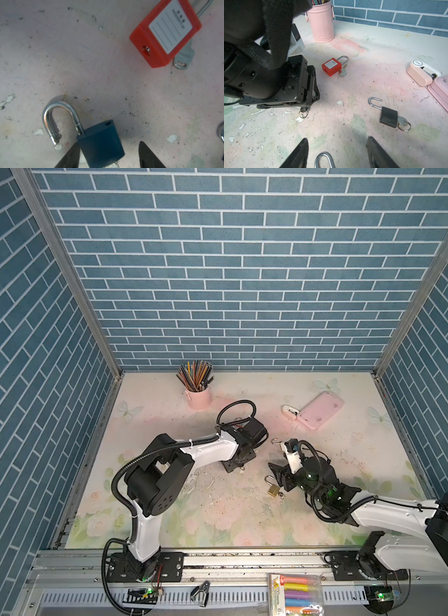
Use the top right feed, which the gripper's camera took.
**How far is the black padlock located at (388, 117) from where the fingertips are? Measure in cm.**
Estimated at 13.4 centimetres.

